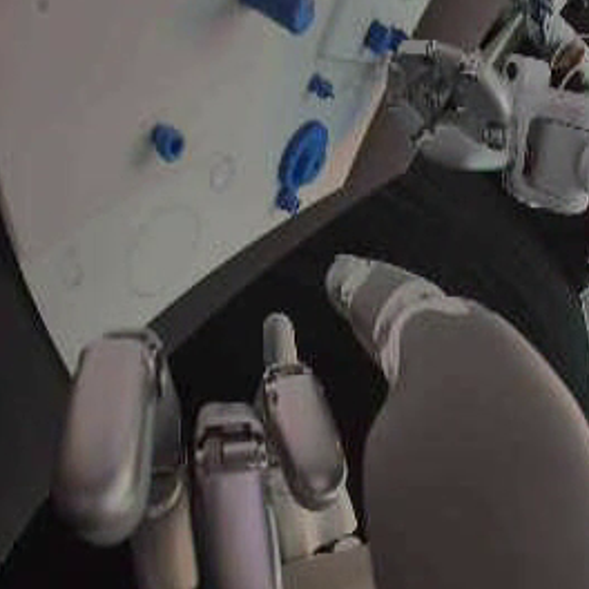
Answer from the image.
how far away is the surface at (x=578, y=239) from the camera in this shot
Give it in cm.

173.6

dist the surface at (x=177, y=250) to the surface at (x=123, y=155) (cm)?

9.8

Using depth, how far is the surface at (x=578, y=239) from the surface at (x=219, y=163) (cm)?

278.5

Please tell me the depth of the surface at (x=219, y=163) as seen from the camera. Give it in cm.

22.5

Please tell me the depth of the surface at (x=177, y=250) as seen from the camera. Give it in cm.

24.0

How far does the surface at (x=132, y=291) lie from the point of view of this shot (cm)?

21.6

